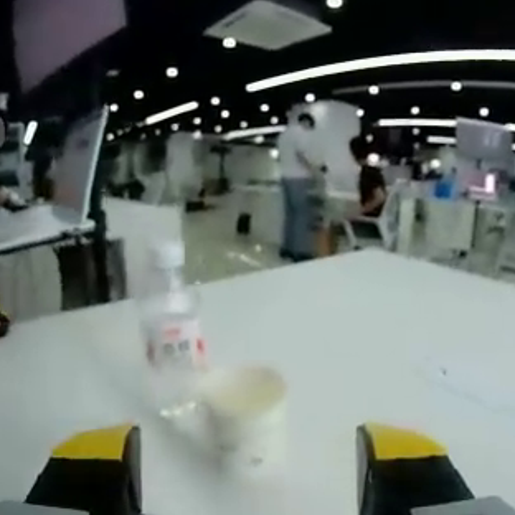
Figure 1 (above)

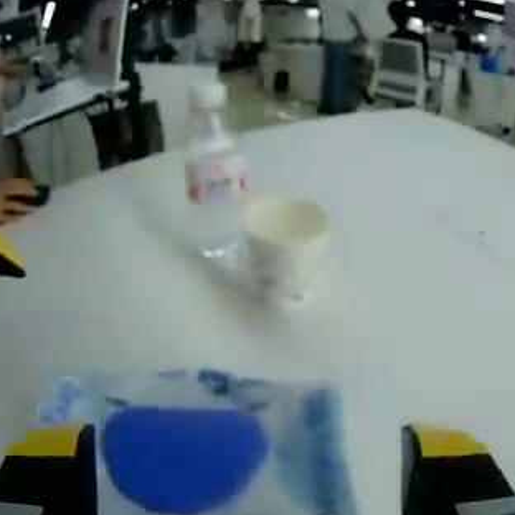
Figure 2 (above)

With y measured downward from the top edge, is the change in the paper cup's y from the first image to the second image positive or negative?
negative
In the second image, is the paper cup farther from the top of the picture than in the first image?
no
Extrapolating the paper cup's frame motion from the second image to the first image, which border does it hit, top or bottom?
bottom
